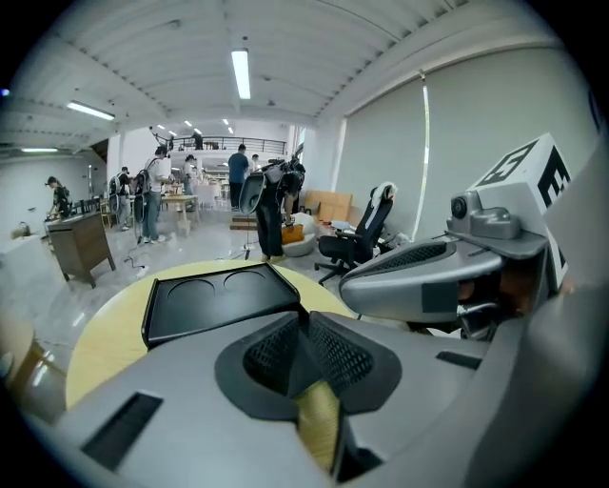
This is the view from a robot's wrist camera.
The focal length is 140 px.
Query: What's the camera's distance to the surface at (314,244)?
Result: 2.4 m
Query: How much farther away does the surface at (390,120) sit than the surface at (394,264)?
Result: 1.4 m
Query: whether the surface at (323,178) is farther from the viewer than the surface at (272,218)
Result: yep
Query: Give an estimate of the distance between the surface at (323,178) and the surface at (390,120).
Result: 1.9 m
Query: Figure out whether the surface at (431,215) or the surface at (327,120) is nearer the camera.
Result: the surface at (431,215)
